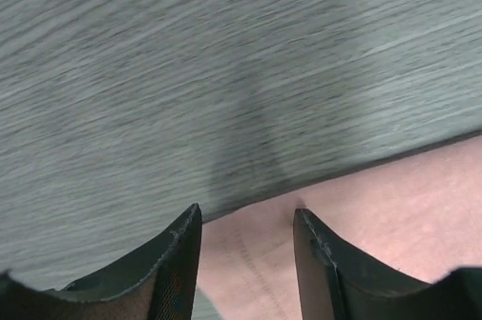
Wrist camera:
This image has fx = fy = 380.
| gap fingertips the pink fabric @ <479, 200> | 8.8 cm |
